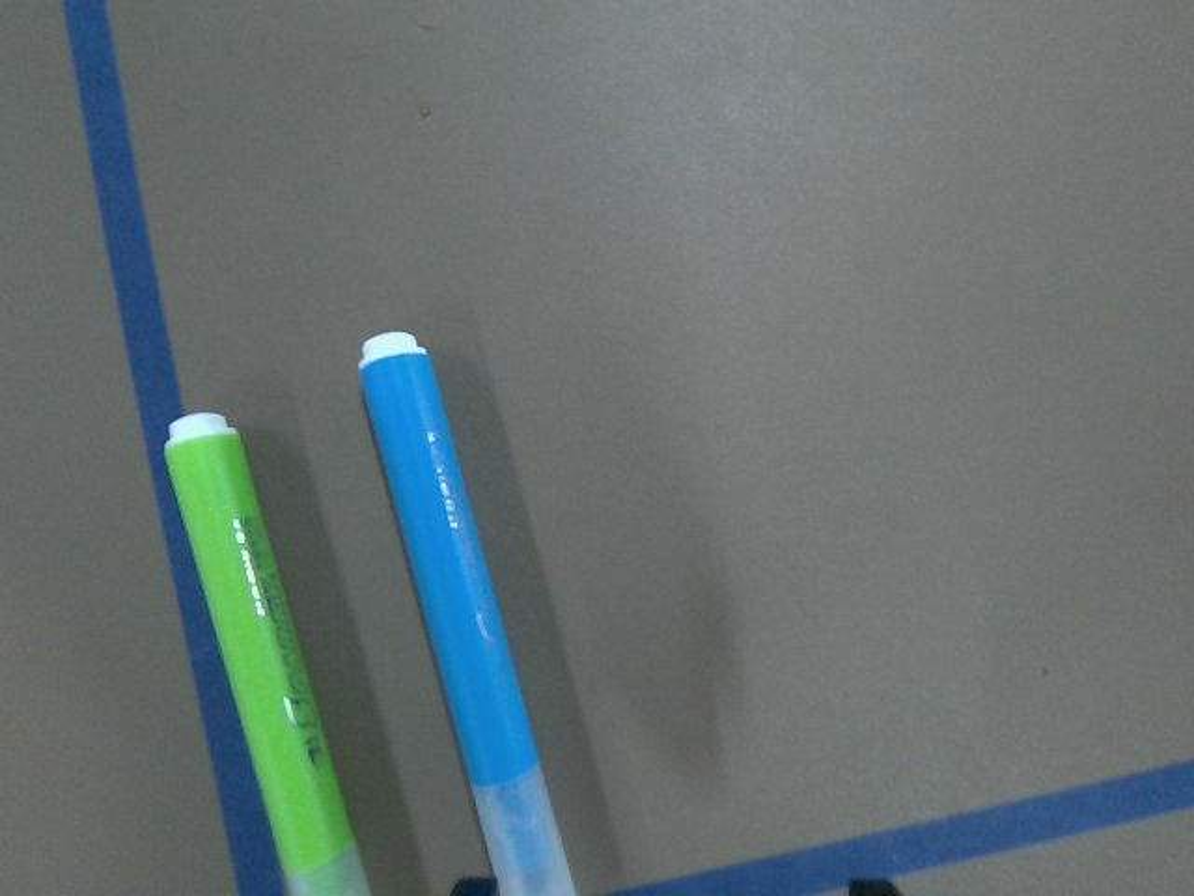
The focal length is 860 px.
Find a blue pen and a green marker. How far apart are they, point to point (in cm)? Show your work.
Blue pen: at (403, 400), depth ≈ 17.4 cm
Green marker: at (206, 452), depth ≈ 17.5 cm
Offset in the image plane ≈ 4.2 cm
Depth offset = 17.5 - 17.4 = 0.1 cm
Distance = √(offset in the image plane² + depth offset²) = √(4.2² + 0.1²) = 4.2 cm
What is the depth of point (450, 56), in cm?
19.6
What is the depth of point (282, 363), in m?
0.19
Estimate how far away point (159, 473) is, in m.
0.19
